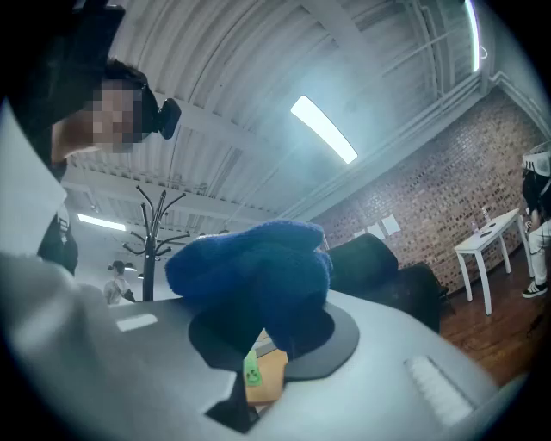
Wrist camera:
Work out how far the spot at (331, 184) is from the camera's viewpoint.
2.31 m

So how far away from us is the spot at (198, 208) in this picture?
2.32 m

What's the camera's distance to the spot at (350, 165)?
1.97 m

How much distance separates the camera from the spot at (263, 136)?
1.66 m

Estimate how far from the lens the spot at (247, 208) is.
3.12 m

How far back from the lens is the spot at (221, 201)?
2.72 m

